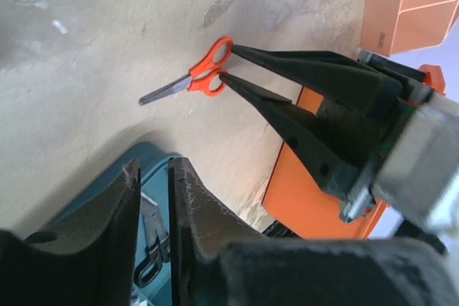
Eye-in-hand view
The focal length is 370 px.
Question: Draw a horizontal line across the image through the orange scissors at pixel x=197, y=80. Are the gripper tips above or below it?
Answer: Below

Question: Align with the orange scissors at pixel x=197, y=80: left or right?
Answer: Right

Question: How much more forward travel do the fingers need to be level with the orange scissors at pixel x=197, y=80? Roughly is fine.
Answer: 11 cm

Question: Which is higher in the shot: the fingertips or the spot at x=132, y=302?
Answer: The fingertips

